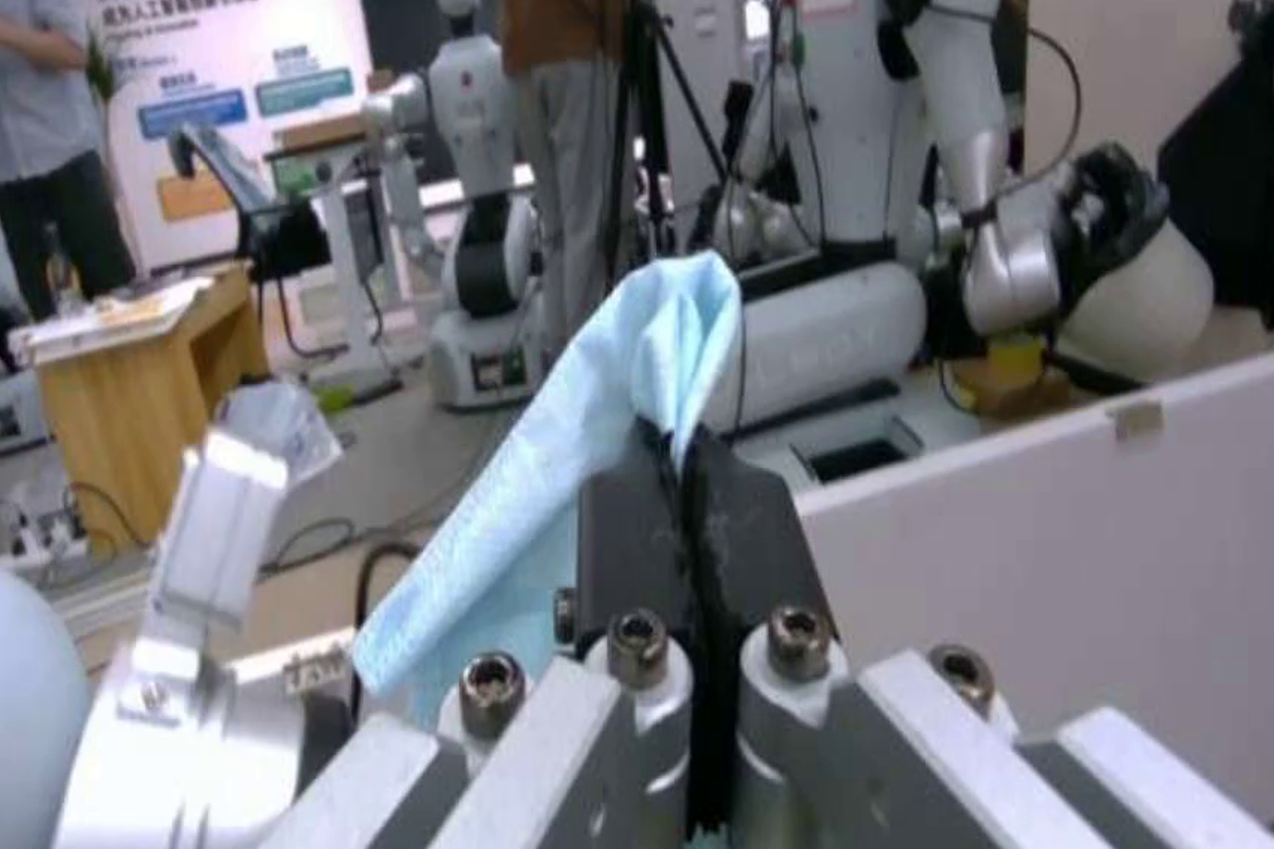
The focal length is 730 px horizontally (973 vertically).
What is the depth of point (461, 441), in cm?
208.6
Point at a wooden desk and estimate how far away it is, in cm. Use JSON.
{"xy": [147, 368], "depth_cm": 171.3}
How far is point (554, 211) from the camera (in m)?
1.847
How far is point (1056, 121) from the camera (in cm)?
167.4
